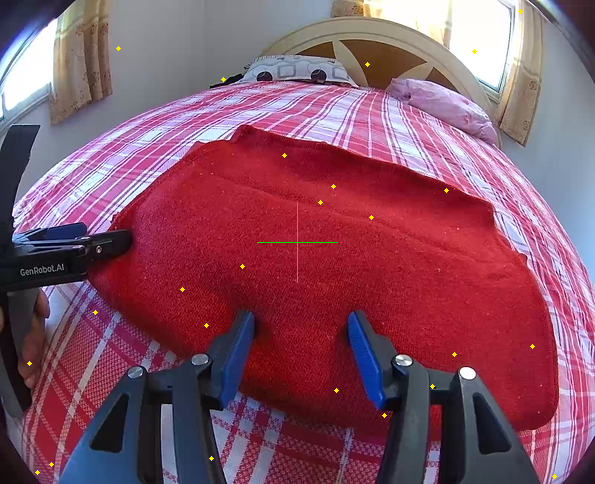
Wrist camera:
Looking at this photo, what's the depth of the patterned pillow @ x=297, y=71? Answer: I'd estimate 882 millimeters.
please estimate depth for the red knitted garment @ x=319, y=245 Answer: Somewhere near 149 millimeters.
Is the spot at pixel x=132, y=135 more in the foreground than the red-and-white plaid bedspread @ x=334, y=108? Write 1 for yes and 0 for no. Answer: 1
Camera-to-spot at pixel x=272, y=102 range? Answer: Close to 540 millimeters.
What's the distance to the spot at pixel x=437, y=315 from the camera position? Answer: It's roughly 119 millimeters from the lens.
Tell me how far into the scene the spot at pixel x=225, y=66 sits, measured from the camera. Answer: About 1307 millimeters.
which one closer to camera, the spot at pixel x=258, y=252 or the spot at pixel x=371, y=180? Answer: Should be the spot at pixel x=258, y=252.
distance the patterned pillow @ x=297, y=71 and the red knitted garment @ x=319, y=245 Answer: Just about 1194 millimeters.
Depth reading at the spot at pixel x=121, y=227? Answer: Depth: 146 millimeters.
